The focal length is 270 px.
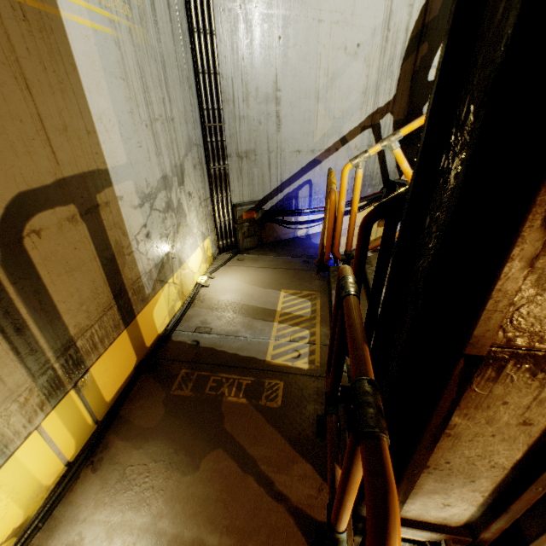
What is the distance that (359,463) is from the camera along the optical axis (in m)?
1.00

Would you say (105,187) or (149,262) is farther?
(149,262)

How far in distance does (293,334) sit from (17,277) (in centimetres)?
236

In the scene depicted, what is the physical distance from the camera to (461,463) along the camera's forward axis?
1237 mm

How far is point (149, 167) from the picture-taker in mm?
2715

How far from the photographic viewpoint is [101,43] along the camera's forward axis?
2029 mm

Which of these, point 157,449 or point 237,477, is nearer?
point 237,477

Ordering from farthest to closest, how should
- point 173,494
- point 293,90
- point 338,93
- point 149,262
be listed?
1. point 338,93
2. point 293,90
3. point 149,262
4. point 173,494

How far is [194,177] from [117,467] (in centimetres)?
323

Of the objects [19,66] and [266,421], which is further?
[266,421]

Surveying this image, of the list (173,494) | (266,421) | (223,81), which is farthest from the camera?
(223,81)

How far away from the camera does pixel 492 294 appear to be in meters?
0.73

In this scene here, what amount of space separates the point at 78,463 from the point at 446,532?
2.38 m

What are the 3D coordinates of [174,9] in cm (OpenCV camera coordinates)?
(-107, -287, 298)

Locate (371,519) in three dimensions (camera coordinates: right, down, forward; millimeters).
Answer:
(240, 602, 665)

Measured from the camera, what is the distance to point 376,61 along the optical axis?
4.58 metres

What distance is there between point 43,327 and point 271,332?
2023mm

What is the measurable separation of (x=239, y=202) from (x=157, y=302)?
2.32m

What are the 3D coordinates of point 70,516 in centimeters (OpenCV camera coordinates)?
(-127, 153, 171)

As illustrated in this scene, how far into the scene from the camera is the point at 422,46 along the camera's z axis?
4.81 metres

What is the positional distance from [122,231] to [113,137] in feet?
2.48

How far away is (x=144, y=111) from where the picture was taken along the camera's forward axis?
2.58m

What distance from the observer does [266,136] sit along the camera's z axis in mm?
4324
